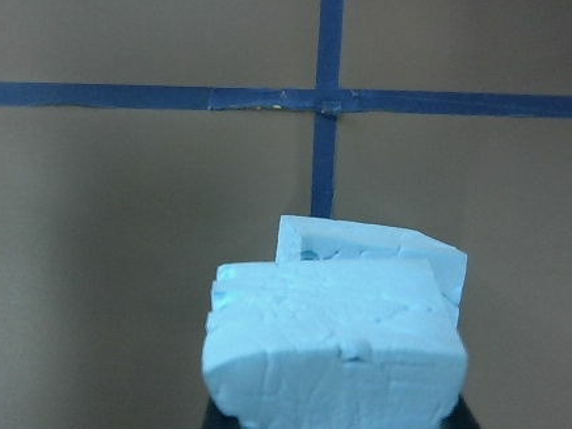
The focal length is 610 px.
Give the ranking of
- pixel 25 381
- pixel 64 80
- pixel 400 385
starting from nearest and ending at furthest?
pixel 400 385
pixel 64 80
pixel 25 381

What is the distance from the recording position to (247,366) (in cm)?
12.9

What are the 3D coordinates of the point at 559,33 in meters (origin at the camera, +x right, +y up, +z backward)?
(0.121, 0.080, -0.266)

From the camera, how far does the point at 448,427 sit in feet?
0.425

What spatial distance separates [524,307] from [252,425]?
195mm

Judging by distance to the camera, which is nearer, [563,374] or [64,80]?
[64,80]

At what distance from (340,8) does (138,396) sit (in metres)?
0.194

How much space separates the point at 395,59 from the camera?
0.864 ft

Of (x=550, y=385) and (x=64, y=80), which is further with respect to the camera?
(x=550, y=385)

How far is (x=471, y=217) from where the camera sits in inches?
10.96

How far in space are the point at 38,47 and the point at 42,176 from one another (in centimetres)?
5.4

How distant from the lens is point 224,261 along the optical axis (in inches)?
10.79

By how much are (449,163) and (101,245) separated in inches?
6.21

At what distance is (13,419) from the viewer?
0.920 feet

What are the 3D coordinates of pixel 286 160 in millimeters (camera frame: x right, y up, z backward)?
(0, 24, -268)

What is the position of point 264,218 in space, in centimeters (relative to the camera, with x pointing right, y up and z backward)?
(-1.0, -0.2, -27.2)

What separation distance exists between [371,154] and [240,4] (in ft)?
0.281

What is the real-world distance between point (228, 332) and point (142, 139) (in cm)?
14.8

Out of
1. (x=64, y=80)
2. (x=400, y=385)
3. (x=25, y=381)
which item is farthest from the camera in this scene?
(x=25, y=381)

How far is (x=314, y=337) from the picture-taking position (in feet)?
0.432

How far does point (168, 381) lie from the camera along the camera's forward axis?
0.926 ft

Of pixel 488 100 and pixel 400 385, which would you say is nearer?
pixel 400 385

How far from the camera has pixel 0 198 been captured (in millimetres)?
262
